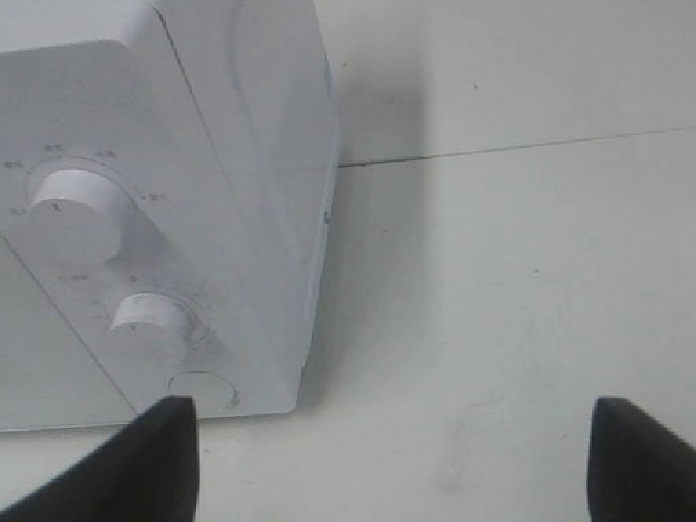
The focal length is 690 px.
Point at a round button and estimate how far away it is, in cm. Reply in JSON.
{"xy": [80, 211], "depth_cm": 27.0}
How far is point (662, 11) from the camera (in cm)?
69.6
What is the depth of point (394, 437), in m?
0.400
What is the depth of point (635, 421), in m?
0.105
